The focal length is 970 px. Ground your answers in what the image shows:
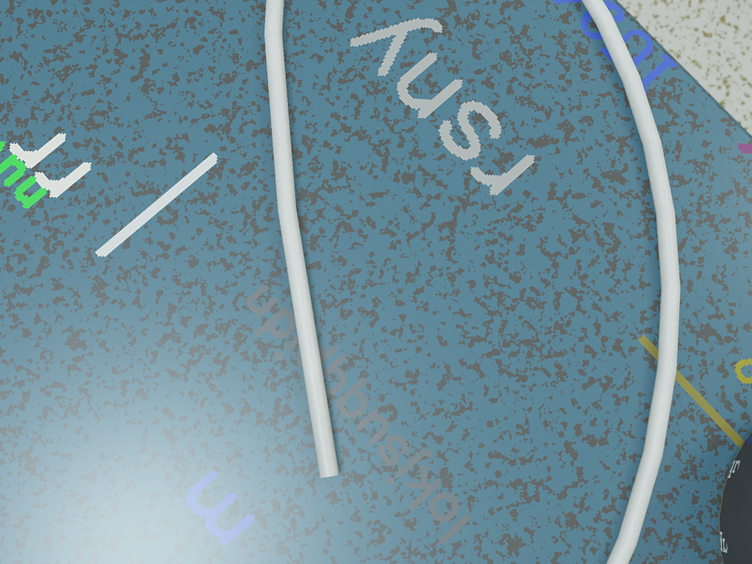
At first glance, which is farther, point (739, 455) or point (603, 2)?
point (603, 2)

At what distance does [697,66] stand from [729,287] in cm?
105.3

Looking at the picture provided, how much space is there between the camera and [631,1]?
1.256 metres

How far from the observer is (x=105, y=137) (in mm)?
281

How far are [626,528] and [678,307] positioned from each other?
62mm

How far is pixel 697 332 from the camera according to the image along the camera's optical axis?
27.2 cm

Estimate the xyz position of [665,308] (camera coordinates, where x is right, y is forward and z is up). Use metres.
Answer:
(0.080, 0.268, -0.007)

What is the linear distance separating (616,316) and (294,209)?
0.095 metres

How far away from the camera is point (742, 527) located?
0.797 ft

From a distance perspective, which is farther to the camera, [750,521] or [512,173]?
[512,173]

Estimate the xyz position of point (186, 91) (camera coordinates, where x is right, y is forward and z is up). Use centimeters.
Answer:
(-5.5, 28.3, 5.5)

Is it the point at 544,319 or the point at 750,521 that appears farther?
the point at 544,319

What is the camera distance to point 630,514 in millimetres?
259

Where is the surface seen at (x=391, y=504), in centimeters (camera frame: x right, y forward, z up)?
(0.4, 26.4, -6.0)

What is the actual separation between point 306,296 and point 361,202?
0.032 metres

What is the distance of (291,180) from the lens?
275 mm

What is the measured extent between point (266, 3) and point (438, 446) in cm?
13.7

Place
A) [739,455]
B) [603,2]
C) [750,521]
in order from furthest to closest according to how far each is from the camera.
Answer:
[603,2], [739,455], [750,521]

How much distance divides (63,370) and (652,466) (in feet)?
0.534

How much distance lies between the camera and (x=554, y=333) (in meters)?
0.272

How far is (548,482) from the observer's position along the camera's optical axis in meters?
0.265

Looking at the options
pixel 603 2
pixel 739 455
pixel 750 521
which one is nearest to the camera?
pixel 750 521

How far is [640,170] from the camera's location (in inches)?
11.01
